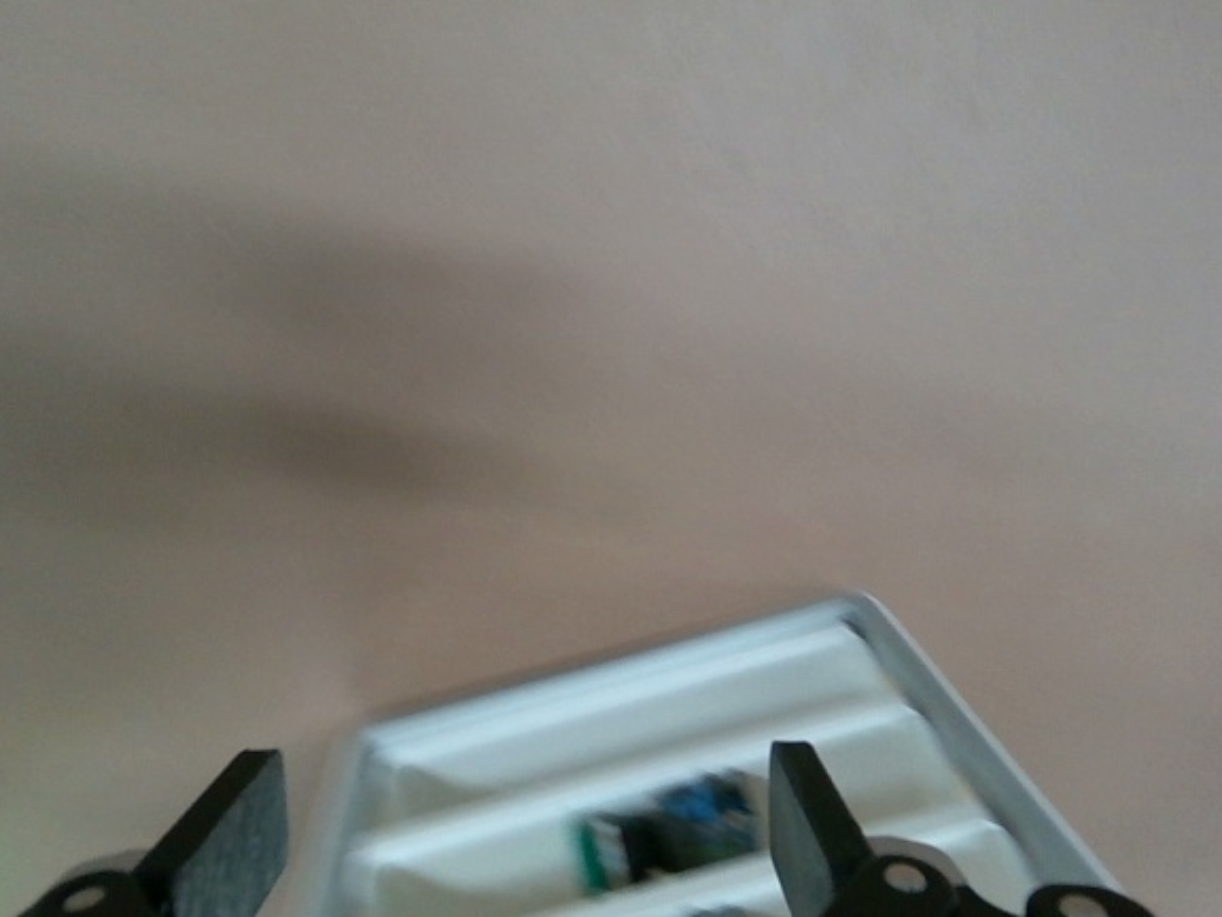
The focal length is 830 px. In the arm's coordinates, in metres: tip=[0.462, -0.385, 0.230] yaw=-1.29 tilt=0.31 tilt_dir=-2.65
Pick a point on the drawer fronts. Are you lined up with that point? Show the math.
Drawer fronts: at (643, 752)
Going straight down, the gripper lands at: (527, 395)
Offset right in the image ≈ 0.048 m
Offset up in the image ≈ -0.158 m
Image right, in the arm's axes = (cos(yaw), sin(yaw)) = (cos(-1.29), sin(-1.29)) = (0.277, -0.961)
Image up, in the arm's axes = (-sin(yaw), cos(yaw)) = (0.961, 0.277)
Move = offset right · image right + offset up · image up = 0.048 · (0.277, -0.961) + (-0.158) · (0.961, 0.277) = (-0.139, -0.090) m
Target = tip + move = (0.462, -0.385) + (-0.139, -0.090) = (0.323, -0.475) m
Distance to move = √((-0.139)² + (-0.090)²) = 0.166 m
Lined up (within 0.02 m)? 0.166 ≥ 0.02, so no
